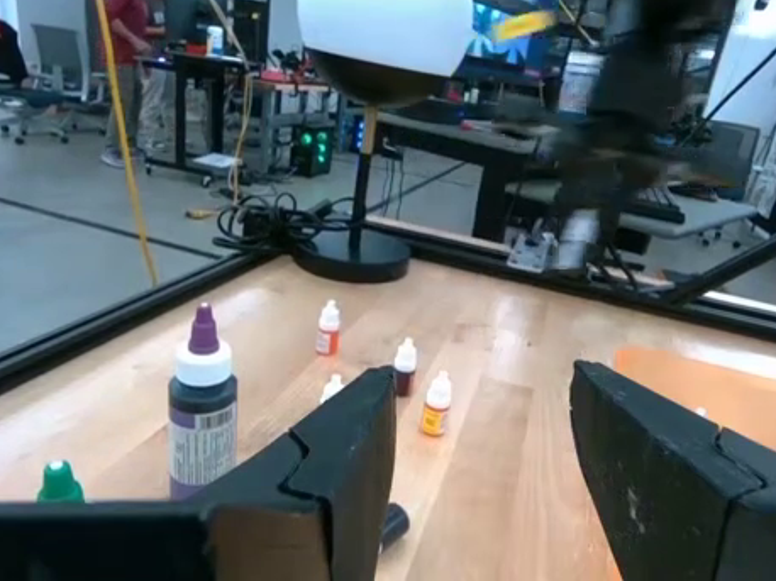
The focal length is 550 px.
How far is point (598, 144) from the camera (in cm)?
38.5
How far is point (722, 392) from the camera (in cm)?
43.9
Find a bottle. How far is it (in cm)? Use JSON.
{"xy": [204, 392], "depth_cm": 27.6}
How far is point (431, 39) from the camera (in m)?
0.576
